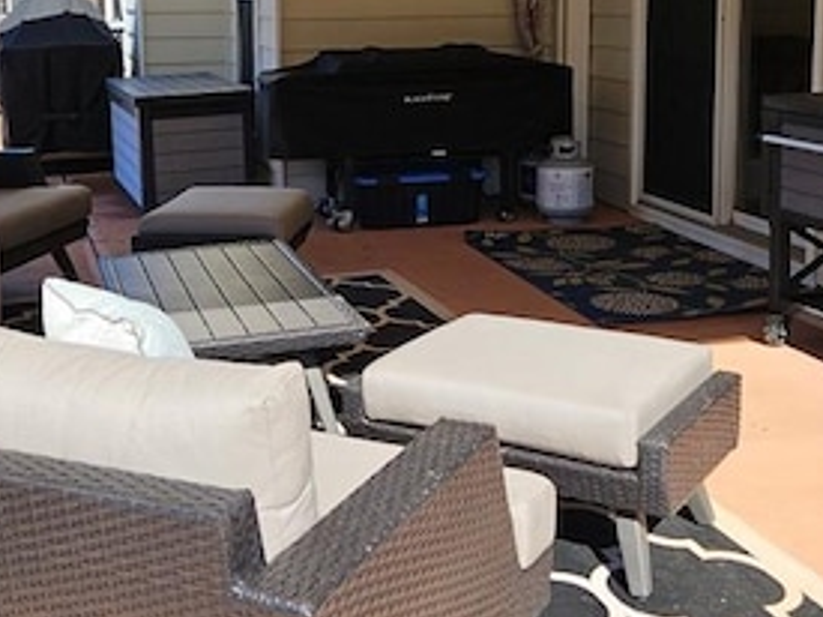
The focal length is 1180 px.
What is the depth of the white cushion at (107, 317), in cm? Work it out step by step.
Edge pixels: (40, 312), (185, 336)
Physical size ≈ 28.3 cm
Size in the image = √((185 − 40)² + (336 − 312)²) = 147 px
Depth = focal length × physical size / size in the image = 1180 × 28.3 / 147 = 227.2 cm
